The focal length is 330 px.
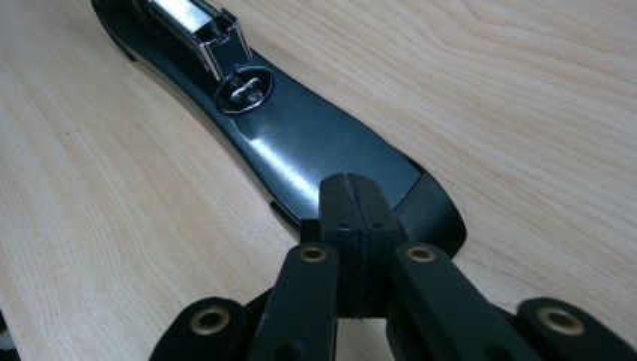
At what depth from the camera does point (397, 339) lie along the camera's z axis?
0.07 metres

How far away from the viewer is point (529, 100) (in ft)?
0.48

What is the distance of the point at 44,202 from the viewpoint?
0.501 ft

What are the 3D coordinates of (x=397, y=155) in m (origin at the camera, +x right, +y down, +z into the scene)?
(0.027, -0.008, 0.113)

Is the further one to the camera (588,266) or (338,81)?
(338,81)

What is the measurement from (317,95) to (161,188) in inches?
3.25

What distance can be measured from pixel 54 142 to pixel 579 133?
0.818 feet

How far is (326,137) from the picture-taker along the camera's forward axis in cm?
13.5

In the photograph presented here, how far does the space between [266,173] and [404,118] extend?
0.07m

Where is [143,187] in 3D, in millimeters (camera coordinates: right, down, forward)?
(-80, 3, 150)

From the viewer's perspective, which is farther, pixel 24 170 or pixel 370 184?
pixel 24 170

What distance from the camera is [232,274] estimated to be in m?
0.13

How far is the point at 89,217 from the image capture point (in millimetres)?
146

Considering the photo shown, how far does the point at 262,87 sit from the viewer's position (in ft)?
0.48

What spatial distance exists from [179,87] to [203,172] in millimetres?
46

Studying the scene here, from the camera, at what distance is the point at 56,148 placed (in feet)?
0.55

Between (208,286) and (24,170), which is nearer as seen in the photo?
(208,286)
